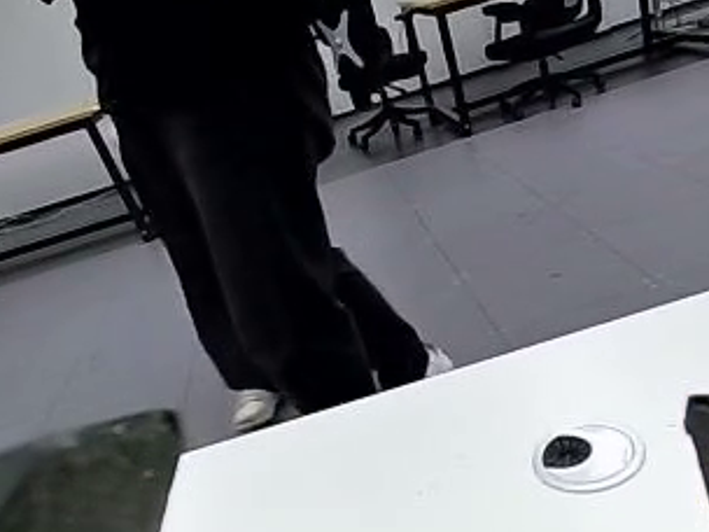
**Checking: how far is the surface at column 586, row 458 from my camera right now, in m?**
0.371 metres

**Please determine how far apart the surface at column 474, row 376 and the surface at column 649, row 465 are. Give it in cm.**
14.6 centimetres

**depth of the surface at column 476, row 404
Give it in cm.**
44.7 centimetres

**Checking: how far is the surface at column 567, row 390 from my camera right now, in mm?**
435 millimetres

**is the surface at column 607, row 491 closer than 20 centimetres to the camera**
No

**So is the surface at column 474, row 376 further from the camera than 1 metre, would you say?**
No

